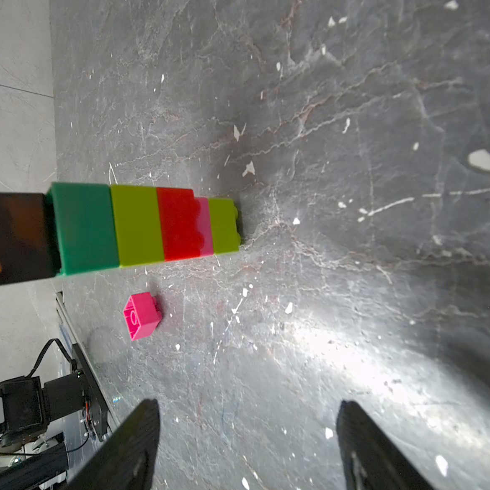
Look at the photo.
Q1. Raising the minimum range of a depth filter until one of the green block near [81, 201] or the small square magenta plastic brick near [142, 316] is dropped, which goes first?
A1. the green block

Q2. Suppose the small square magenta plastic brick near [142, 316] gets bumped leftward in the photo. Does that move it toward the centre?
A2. no

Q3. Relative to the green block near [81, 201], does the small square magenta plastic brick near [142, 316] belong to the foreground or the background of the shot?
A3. the background

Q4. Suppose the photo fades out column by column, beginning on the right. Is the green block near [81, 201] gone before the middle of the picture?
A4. no

